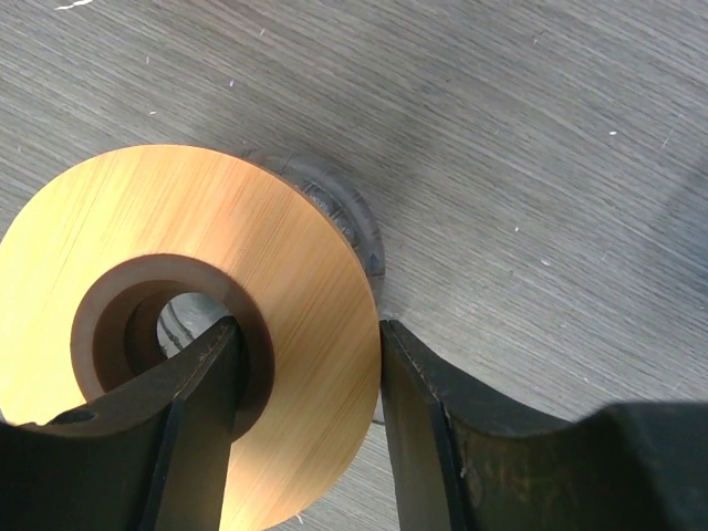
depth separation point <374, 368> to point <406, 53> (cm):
8.5
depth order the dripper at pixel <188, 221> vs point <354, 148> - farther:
point <354, 148>
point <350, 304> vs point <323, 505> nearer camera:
point <350, 304>
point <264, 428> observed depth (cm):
13.5
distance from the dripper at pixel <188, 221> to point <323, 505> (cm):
21.2
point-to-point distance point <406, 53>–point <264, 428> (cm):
17.2
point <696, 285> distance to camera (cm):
23.5
